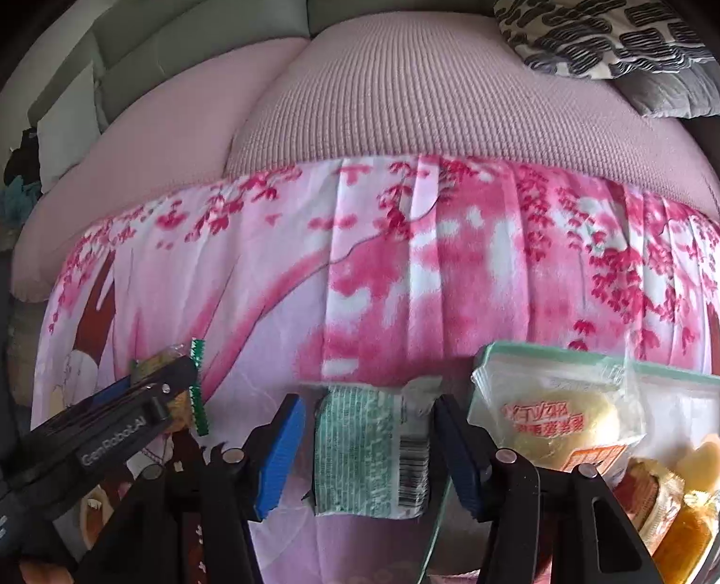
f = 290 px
Along the camera's viewing axis, the spot at pixel (151, 311) is 18.8 centimetres out.
The spot at pixel (264, 485) lies at roughly 6.2 centimetres from the camera.
The distance between the lens and the spot at pixel (228, 444) is 14.3 centimetres.
Of the spot at pixel (338, 262) and the spot at pixel (471, 109), the one sitting further away is the spot at pixel (471, 109).
The camera's distance to the spot at pixel (192, 153) comes out to 30.7 centimetres.
